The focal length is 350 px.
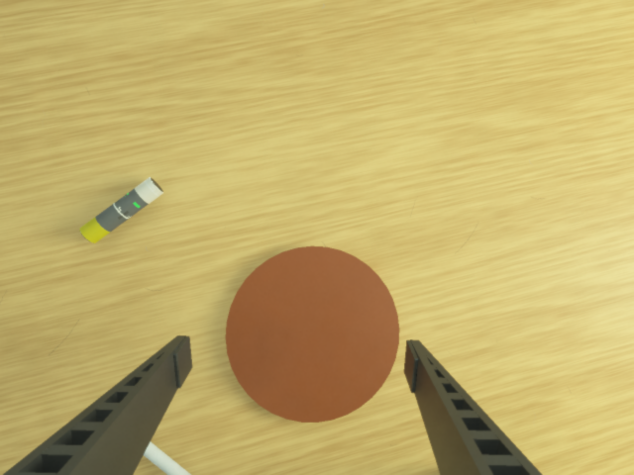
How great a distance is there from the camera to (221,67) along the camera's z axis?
0.656 ft

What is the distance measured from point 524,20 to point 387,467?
0.909ft

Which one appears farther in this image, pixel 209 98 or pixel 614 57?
pixel 614 57

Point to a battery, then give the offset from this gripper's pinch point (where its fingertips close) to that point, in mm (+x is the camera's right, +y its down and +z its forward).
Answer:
[121, 211], offset (-92, -66, 22)

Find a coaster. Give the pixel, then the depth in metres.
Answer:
(312, 333), 0.193 metres

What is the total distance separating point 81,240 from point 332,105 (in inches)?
6.16

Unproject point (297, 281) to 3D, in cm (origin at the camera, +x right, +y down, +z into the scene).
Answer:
(-1.1, 2.4, 19.4)

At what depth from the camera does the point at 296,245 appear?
0.199 meters

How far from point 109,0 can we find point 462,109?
210 millimetres

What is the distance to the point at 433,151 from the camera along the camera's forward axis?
20.8 cm

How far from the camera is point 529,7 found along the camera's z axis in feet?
0.716

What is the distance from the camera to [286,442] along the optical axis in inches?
7.59

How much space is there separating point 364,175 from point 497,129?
8.7 cm

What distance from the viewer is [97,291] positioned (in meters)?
0.188

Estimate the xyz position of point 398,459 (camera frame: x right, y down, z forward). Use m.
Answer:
(0.046, 0.124, 0.197)

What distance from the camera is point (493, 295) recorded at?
20.7 centimetres

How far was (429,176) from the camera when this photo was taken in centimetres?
20.7
